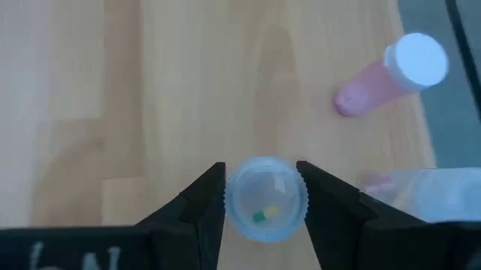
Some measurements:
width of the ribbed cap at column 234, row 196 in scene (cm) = 3.1
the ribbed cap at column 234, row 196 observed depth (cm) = 8.9
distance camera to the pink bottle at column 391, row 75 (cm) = 12.0
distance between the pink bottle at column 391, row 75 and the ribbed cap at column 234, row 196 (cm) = 9.8
